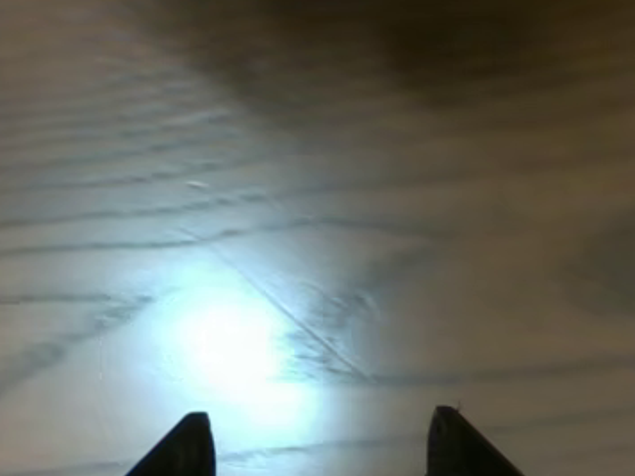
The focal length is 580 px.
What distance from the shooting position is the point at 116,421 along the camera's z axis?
0.184m

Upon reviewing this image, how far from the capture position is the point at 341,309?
0.574ft

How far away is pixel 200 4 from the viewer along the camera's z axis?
5.65 inches

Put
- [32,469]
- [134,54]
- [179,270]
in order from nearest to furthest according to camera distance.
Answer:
[134,54] → [179,270] → [32,469]

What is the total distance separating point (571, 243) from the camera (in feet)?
0.566

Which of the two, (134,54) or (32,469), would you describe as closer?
(134,54)

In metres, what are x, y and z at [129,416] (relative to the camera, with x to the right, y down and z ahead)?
(-0.060, 0.057, 0.183)

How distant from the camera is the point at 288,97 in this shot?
15.3 centimetres

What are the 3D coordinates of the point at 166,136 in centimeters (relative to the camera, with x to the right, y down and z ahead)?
(-4.0, -2.7, 15.4)

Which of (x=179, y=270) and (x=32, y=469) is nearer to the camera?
(x=179, y=270)

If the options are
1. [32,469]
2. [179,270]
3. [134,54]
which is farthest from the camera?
[32,469]

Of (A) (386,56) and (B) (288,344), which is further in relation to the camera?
(B) (288,344)

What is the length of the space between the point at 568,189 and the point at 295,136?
0.080 m

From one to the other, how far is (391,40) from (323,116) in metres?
0.026

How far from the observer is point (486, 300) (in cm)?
17.7

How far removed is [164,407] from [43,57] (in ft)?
0.354

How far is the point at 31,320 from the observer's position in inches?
6.68

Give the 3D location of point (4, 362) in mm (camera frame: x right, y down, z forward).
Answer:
(-95, 38, 174)

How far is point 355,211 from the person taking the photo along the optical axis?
165mm

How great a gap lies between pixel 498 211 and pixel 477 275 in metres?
0.021

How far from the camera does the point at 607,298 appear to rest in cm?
18.0

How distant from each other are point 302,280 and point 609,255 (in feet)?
0.306

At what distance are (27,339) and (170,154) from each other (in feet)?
0.238
